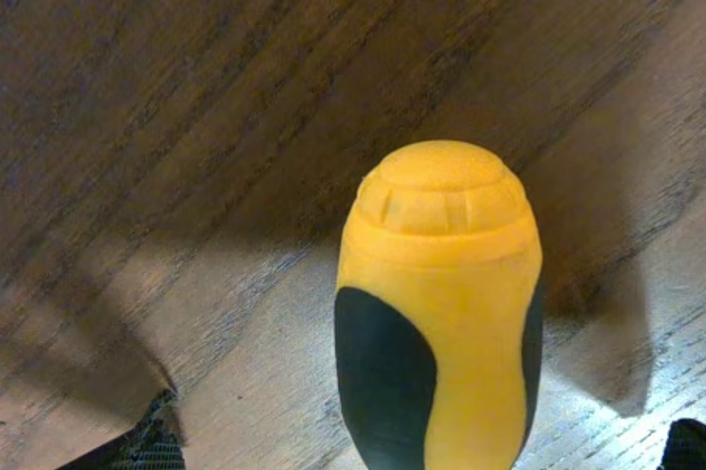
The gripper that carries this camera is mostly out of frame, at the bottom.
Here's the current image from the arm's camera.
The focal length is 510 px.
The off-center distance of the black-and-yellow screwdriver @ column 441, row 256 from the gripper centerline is 3mm to the right.
